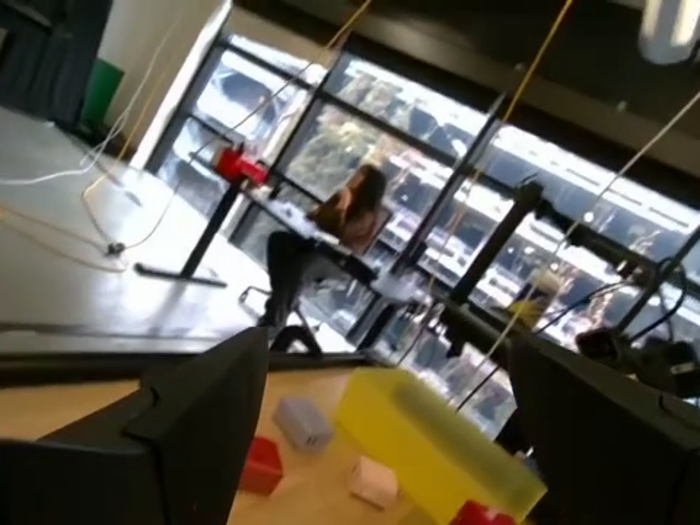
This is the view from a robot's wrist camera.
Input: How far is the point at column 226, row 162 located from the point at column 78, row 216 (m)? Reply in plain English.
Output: 1.12 metres
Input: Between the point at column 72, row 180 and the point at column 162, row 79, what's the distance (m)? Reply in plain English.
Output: approx 1.71 metres
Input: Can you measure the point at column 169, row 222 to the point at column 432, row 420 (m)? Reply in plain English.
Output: I'd say 3.64 metres.
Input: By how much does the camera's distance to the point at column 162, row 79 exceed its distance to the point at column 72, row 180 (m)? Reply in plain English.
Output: Something like 1.18 metres.
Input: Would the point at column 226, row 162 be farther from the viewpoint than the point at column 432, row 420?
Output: Yes.
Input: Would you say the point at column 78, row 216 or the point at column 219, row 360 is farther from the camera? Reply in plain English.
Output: The point at column 78, row 216 is further away.
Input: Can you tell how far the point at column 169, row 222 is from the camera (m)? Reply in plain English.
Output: The depth is 3.94 metres.
